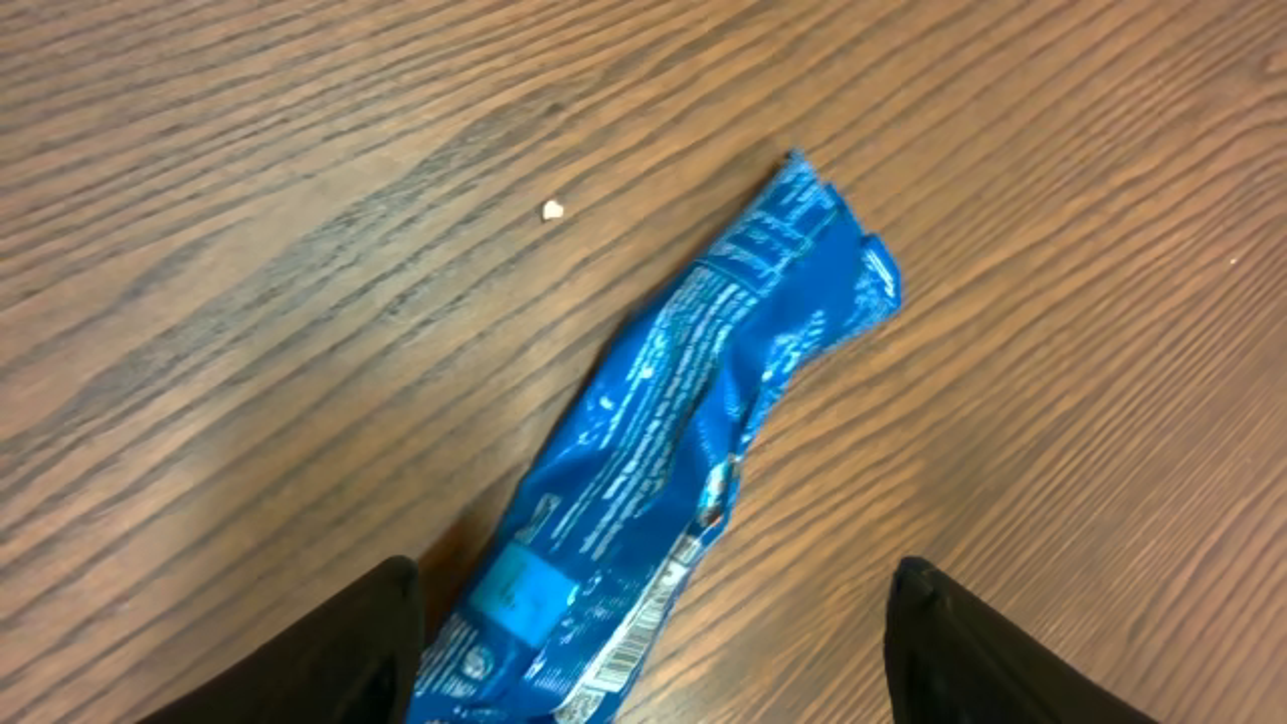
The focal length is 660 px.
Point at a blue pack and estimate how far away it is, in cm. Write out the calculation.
Position in the image: (614, 521)
Edge pixels: (568, 413), (726, 523)
Size in the image = √((726 − 568)² + (523 − 413)²) = 193 px
Actual size ≈ 5.2 cm
Distance = focal length × actual size / size in the image = 660 × 5.2 / 193 = 17.8 cm
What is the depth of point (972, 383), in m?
0.24
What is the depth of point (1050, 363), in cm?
25.6
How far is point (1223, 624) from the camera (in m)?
0.29
